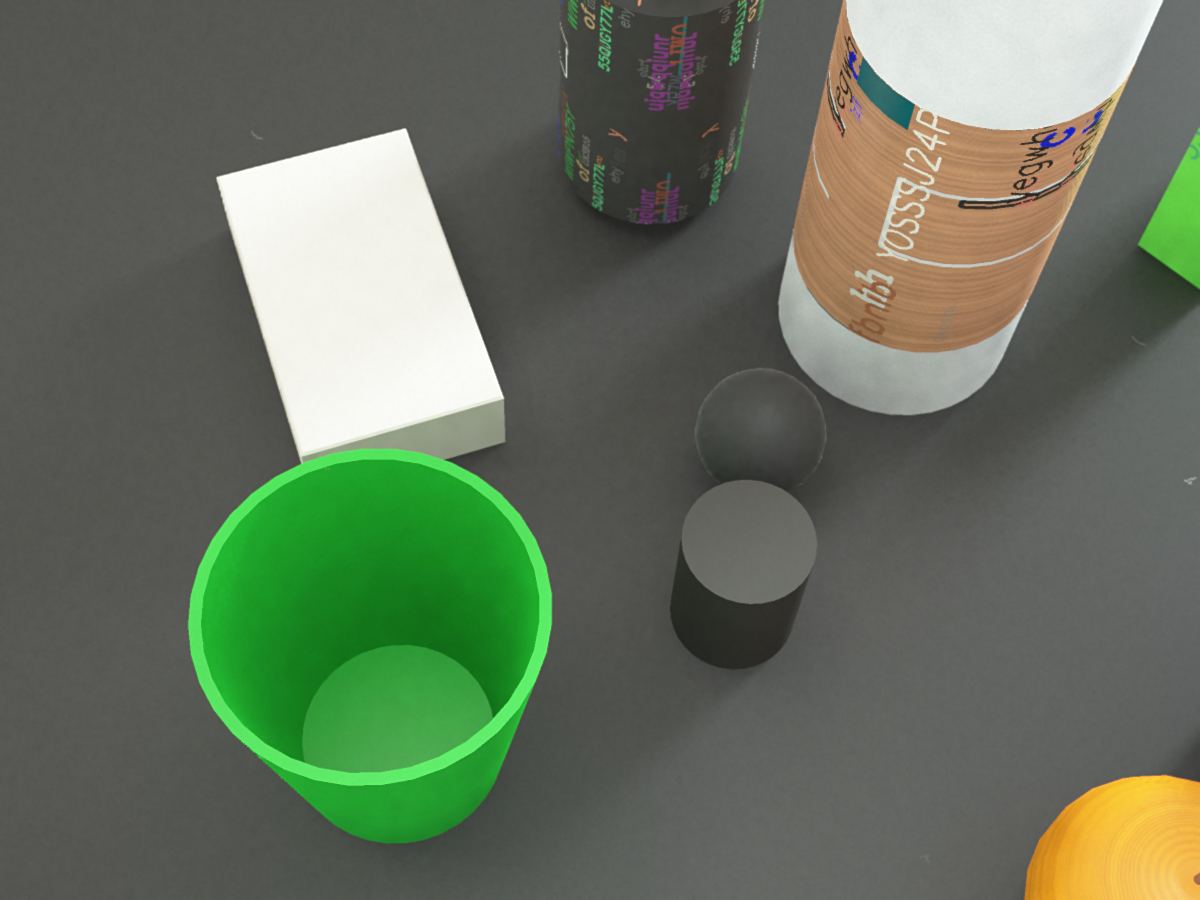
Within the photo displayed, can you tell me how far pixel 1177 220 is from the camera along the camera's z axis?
0.598 m

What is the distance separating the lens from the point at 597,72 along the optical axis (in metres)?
0.552

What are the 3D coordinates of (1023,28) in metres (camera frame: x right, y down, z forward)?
(0.097, -0.097, 0.422)

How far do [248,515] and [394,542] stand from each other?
0.052 meters

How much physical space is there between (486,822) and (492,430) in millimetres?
121

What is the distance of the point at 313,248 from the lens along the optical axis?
575 millimetres

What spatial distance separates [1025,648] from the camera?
1.816 feet

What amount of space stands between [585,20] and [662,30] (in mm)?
26

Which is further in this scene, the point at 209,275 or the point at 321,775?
the point at 209,275

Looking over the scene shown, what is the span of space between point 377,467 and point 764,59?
10.25 inches

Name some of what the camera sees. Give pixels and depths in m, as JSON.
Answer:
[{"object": "cup", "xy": [374, 636], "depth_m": 0.538}, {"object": "cylinder", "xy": [741, 573], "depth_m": 0.506}]

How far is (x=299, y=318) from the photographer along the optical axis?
1.849ft

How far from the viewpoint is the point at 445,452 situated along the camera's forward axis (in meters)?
0.572

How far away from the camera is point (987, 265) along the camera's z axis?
0.512m

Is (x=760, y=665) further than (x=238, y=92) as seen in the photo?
No

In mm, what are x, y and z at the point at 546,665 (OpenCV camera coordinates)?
(-16, 64, 547)

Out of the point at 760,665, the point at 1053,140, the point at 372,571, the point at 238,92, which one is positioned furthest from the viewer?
the point at 238,92

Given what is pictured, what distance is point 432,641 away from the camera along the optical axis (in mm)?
539
